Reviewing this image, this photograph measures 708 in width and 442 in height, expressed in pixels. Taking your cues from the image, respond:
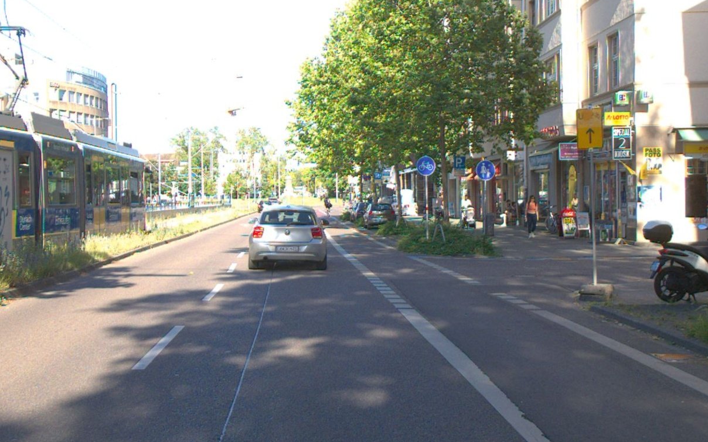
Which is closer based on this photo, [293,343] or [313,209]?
[293,343]

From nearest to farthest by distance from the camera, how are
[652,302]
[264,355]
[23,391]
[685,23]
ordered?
[23,391]
[264,355]
[652,302]
[685,23]

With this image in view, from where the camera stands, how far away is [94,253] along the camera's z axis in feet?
73.2

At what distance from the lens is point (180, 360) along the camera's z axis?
887 centimetres

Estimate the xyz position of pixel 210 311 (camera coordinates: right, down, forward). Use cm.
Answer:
(-197, 119, 1299)

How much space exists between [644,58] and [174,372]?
2552cm

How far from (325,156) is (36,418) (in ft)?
168

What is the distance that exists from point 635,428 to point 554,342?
402cm

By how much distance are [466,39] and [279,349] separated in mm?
21451

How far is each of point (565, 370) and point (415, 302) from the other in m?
6.12

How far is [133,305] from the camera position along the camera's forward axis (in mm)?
13846

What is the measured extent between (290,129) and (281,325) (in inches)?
1903

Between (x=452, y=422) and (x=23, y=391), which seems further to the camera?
(x=23, y=391)

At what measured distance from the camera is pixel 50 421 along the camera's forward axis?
251 inches

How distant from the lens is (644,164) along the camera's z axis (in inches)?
1195

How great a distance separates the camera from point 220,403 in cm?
706

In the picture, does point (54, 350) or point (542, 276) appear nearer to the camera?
point (54, 350)

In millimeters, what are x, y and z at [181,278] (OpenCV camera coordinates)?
(-3475, 1101, 19013)

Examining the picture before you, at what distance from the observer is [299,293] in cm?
1586

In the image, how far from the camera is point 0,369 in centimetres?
822

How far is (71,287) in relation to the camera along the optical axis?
1675 cm

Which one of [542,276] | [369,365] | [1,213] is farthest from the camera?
[542,276]

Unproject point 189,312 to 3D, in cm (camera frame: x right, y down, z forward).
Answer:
(-226, 119, 1295)
